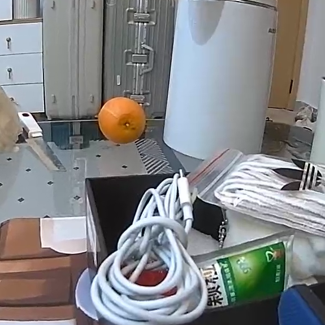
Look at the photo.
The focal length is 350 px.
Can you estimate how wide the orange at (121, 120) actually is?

64 millimeters

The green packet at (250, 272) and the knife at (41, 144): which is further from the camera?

The knife

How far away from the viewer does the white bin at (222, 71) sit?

396 millimeters

